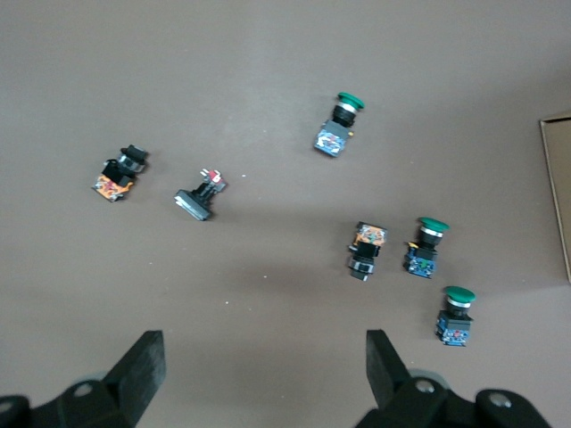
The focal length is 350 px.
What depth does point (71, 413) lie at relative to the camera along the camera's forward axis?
3.68 inches

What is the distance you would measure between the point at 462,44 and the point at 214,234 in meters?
0.419

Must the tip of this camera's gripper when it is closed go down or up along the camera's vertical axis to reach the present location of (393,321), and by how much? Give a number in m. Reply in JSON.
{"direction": "down", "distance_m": 0.096}

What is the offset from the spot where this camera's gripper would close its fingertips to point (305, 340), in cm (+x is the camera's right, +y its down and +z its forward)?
(3.6, 12.4, 34.2)

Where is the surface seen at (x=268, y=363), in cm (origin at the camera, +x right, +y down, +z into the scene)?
(-2.8, 22.0, 51.1)

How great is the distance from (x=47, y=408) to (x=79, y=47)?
0.483 meters

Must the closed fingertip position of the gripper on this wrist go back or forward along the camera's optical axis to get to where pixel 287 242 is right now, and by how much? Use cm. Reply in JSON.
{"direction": "forward", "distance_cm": 32.1}

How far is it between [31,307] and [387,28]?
629 mm

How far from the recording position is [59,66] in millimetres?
448

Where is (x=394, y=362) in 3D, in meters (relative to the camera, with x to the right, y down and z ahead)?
(0.037, 0.051, 0.119)

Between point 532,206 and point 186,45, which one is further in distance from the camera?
point 532,206

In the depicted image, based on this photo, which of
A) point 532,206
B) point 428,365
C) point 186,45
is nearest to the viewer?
point 186,45

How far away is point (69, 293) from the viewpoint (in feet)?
1.616

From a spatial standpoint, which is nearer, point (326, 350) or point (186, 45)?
point (186, 45)

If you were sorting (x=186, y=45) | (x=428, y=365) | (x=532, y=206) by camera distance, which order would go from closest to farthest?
1. (x=186, y=45)
2. (x=532, y=206)
3. (x=428, y=365)

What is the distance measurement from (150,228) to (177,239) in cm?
4.1

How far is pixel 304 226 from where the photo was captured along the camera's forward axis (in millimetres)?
482

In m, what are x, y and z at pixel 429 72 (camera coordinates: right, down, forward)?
(0.188, -0.190, 0.455)

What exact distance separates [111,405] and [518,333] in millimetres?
582

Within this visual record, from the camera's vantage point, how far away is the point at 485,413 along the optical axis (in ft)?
0.298

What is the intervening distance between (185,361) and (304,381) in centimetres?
18.0

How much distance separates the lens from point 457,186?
0.476m

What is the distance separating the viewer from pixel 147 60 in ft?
1.472

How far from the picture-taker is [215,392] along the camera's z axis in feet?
1.696

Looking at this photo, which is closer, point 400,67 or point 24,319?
point 400,67

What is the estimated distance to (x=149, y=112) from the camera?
1.503 ft

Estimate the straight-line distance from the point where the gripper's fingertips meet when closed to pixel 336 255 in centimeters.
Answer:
33.4
